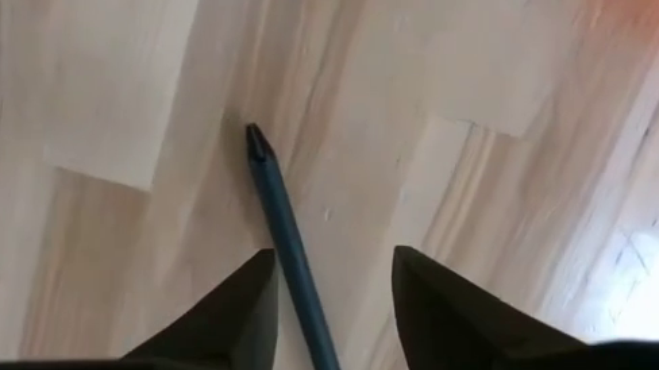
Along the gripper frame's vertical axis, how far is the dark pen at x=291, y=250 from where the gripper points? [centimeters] 2.1 cm down
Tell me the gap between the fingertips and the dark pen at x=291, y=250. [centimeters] roughly 5.1 cm
